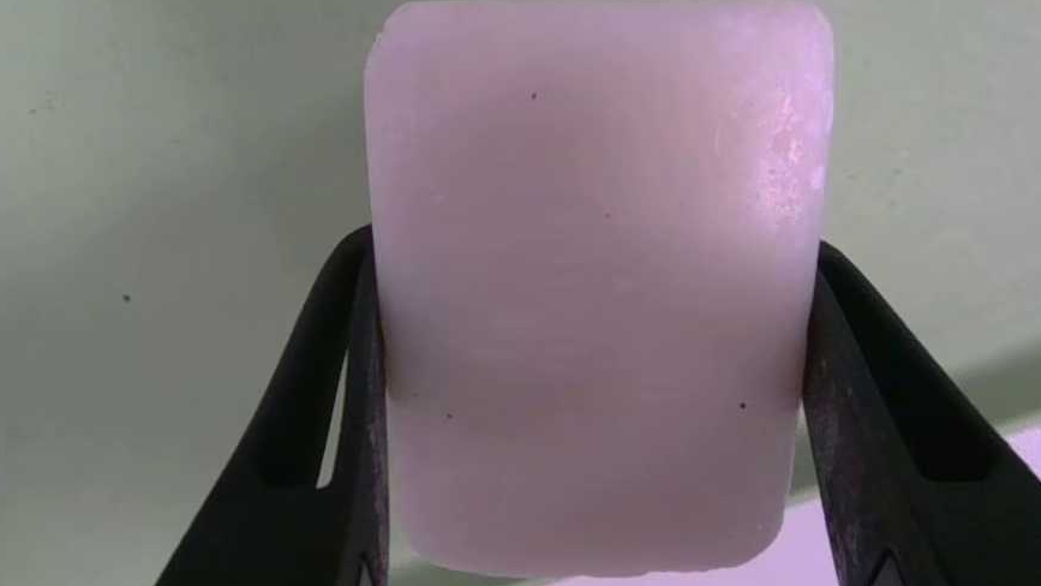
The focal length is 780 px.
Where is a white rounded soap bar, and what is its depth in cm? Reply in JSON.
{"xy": [598, 130], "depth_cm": 10.4}
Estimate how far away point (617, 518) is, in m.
0.122
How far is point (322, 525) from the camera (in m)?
0.080
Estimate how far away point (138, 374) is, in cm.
16.1
